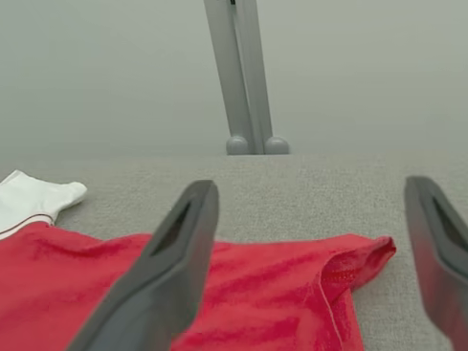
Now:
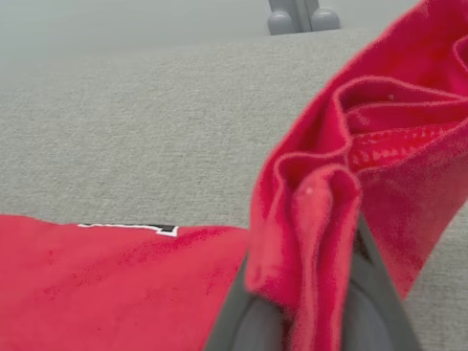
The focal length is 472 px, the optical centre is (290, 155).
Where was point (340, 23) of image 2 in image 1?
[289, 149]
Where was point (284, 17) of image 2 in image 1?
[241, 141]
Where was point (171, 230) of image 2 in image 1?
hidden
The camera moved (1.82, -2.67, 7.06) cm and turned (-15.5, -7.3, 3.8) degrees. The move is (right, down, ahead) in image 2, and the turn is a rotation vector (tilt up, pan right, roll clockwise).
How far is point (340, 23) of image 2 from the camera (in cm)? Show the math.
Same point in image 1: (289, 149)
Lens distortion: small
Corrected for the turn = (289, 149) rotated by (15.5, 7.3, -3.8) degrees = (346, 15)
Disparity in y = 15 - 23 = -8 px, too small to triangulate
Depth ≈ 68.9 cm
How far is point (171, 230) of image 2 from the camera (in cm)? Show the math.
Same point in image 1: hidden, so can't triangulate
Depth ≈ 24.1 cm
